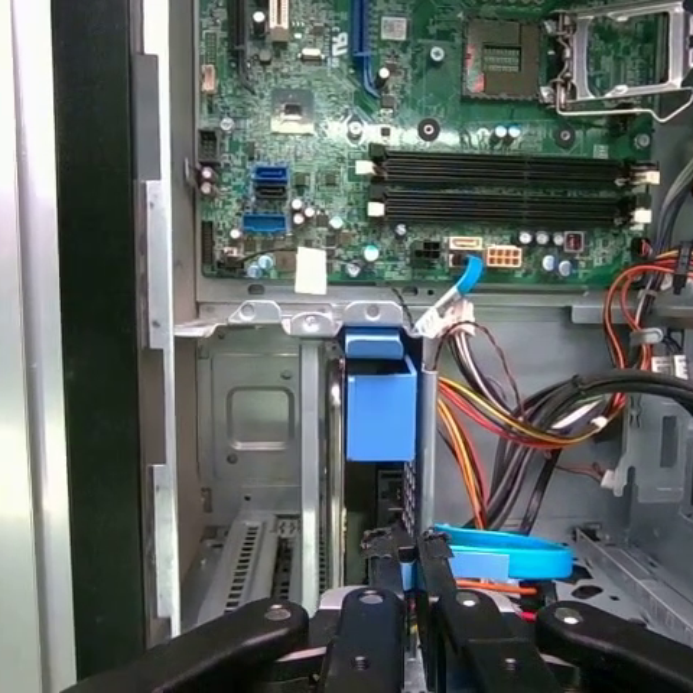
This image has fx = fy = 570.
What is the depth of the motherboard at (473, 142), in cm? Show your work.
Physical span ~ 24.1 cm
Endpoints: (198, 142), (650, 142)
Span in the image = 650 - 198 = 452 px
Depth = focal length * physical span / span in the image = 570 * 24.1 / 452 = 30.4 cm
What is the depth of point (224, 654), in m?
0.094
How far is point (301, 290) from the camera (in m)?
0.248
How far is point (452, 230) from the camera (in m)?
0.306
